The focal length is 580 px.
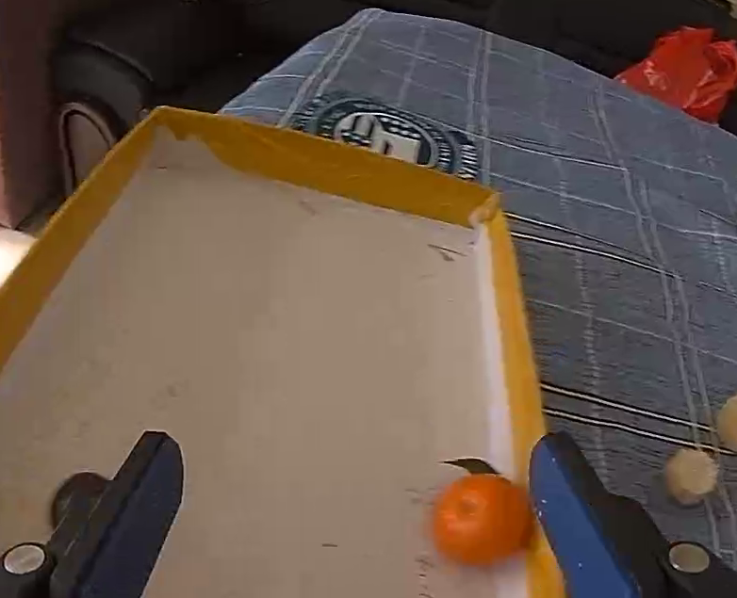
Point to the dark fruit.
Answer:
(75, 492)

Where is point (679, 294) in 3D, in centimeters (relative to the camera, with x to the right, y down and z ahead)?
(23.5, -0.2, 39.4)

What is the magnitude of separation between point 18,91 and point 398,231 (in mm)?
1209

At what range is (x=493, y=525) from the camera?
200 millimetres

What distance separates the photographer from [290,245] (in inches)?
13.17

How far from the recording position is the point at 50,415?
8.36 inches

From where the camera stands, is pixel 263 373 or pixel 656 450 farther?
pixel 656 450

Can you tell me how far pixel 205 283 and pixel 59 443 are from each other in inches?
4.62

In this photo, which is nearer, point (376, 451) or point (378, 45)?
point (376, 451)

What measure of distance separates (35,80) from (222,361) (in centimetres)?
127.1

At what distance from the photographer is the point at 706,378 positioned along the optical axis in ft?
1.104

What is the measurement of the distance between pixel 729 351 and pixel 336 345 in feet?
0.943

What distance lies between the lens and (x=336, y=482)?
23.1cm

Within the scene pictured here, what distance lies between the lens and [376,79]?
1.819 ft

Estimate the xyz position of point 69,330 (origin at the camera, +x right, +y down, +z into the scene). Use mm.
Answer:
(-139, 15, 245)

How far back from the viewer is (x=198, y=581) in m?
0.184

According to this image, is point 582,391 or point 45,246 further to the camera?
point 582,391

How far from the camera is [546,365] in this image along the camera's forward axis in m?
0.314
